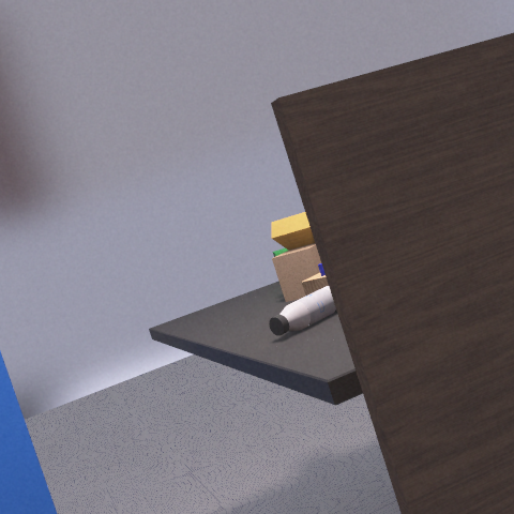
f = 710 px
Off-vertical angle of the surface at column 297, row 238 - 55 degrees
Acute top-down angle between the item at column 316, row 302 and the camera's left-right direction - 44 degrees
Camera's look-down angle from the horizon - 4 degrees
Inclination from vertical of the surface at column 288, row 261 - 0 degrees
